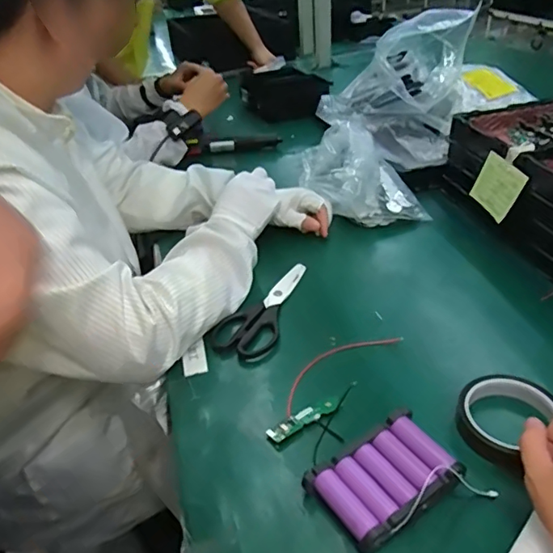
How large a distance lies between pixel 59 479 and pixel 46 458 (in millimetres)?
42

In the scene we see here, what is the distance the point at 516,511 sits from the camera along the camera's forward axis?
0.422 m

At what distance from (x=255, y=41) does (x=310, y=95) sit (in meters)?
0.414

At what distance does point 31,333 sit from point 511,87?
99.8 cm

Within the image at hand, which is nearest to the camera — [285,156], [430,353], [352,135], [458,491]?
[458,491]

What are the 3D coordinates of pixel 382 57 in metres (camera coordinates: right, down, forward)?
(0.221, -0.455, 1.074)

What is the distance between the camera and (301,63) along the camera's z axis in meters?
1.881

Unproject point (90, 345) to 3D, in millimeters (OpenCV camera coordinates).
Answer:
(-189, 70, 523)

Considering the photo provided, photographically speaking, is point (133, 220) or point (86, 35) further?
point (133, 220)

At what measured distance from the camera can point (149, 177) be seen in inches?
33.60

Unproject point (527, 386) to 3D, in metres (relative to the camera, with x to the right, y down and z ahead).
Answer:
(0.240, 0.105, 0.493)

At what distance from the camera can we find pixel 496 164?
732mm

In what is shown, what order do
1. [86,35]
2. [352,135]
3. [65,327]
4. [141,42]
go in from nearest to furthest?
1. [65,327]
2. [86,35]
3. [352,135]
4. [141,42]

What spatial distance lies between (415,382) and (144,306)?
0.292 metres

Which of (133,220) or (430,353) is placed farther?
(133,220)

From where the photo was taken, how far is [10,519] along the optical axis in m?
0.768

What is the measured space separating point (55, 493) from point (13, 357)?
32.7 cm

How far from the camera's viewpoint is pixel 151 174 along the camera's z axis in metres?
0.854

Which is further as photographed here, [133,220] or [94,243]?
[133,220]

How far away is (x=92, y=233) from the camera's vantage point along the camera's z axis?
23.24 inches

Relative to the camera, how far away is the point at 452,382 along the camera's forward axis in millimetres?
531

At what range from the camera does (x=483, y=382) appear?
19.94 inches

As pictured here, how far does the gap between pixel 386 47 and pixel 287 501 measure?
94.4cm
